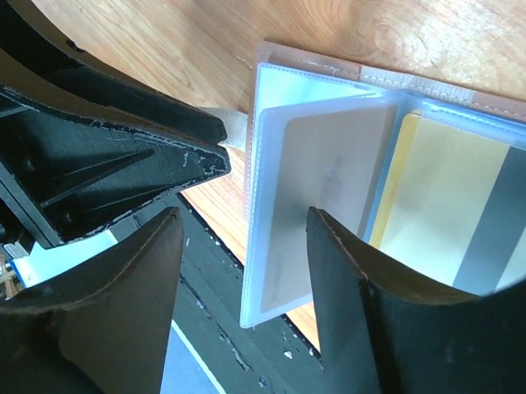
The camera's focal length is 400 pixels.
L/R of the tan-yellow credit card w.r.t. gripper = Right.
